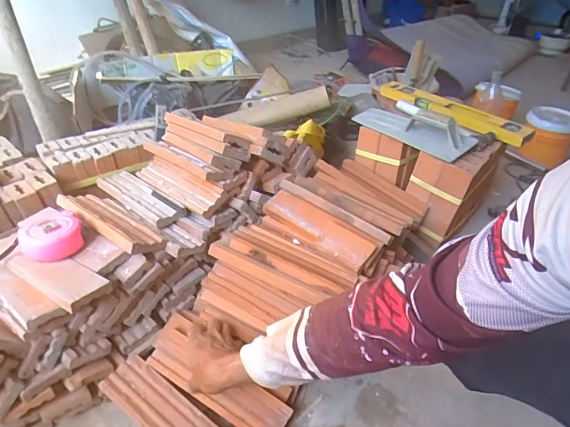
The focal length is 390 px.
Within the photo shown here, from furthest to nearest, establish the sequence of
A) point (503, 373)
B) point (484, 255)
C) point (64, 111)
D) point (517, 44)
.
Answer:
point (517, 44) > point (64, 111) > point (503, 373) > point (484, 255)

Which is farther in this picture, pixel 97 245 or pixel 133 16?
pixel 133 16

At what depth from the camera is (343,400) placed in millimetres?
643

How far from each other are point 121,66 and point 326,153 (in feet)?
2.371

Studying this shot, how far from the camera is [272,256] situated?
0.648 m

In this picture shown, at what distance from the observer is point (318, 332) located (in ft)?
1.388

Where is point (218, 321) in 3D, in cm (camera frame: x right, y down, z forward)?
(-10.4, 17.1, 62.6)

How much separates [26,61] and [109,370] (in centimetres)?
88.4

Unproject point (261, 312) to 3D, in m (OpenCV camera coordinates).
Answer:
(-0.036, 0.159, 0.633)

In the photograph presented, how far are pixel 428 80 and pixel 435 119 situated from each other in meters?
0.705

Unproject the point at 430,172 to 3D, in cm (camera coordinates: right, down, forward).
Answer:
(31.9, -9.1, 82.2)

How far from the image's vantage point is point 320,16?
6.912 ft

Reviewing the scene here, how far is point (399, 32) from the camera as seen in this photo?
224.0 centimetres

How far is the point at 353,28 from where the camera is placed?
77.51 inches

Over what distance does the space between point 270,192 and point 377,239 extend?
9.78 inches

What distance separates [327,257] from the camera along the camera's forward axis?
26.36 inches

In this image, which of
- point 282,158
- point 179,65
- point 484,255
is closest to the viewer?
point 484,255

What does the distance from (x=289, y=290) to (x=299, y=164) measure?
0.318m

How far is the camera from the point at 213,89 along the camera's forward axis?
1.368 metres

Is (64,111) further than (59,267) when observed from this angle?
Yes

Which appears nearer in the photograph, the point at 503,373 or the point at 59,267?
the point at 503,373

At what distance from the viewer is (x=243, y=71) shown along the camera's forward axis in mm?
1485

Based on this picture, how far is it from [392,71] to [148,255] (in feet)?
3.872
